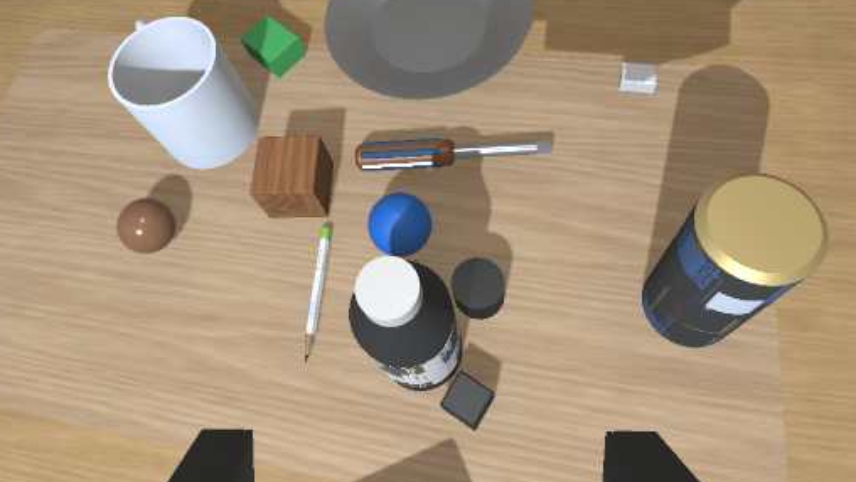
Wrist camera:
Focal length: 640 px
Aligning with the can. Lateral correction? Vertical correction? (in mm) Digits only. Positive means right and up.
[138, 5]
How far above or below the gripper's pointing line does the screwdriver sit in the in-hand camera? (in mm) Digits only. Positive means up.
25
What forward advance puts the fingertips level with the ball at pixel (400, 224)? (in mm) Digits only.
265
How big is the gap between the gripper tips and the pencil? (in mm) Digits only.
295
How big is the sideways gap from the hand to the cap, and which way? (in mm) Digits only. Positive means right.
48
